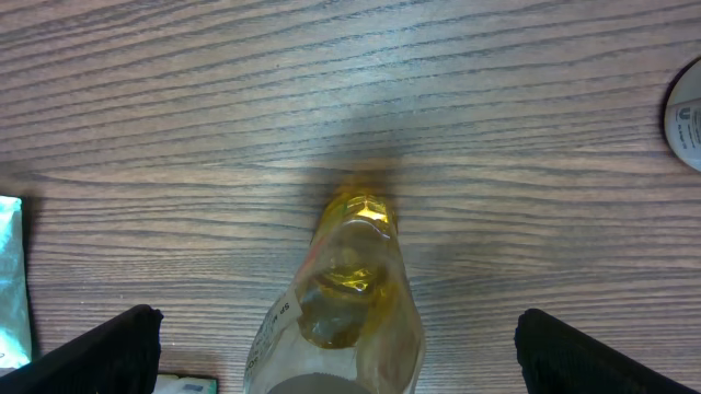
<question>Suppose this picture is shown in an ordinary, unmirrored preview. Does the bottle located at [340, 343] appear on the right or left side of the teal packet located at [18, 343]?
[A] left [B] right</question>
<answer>B</answer>
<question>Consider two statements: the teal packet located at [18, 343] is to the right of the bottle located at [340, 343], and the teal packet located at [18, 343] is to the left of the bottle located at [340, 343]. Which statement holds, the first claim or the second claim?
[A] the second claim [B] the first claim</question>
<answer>A</answer>
